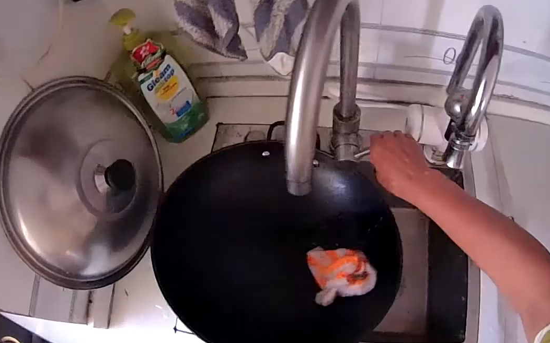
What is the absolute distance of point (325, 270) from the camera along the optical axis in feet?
1.632

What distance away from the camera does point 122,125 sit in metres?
0.498

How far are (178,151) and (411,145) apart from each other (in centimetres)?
42.3

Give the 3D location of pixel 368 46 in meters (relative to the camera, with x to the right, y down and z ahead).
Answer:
(0.162, -0.223, 0.521)

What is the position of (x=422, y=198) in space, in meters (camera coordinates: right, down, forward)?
(0.174, 0.030, 0.351)

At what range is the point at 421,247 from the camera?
0.641 meters

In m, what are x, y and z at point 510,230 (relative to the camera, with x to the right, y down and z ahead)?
(0.237, 0.054, 0.257)

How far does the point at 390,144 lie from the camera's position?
405 millimetres

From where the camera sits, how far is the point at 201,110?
0.620 metres

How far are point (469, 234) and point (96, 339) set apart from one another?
2.076 feet

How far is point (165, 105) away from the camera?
0.542m

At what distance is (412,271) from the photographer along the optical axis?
0.619 m

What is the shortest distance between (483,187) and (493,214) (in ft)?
0.887

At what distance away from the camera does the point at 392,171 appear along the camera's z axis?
389 mm

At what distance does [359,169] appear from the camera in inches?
20.08
